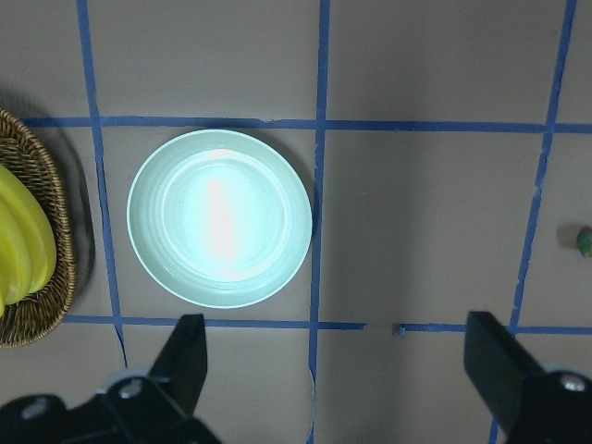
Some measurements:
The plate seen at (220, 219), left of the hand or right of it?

Left.

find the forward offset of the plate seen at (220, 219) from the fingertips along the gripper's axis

Around 31.6 cm.

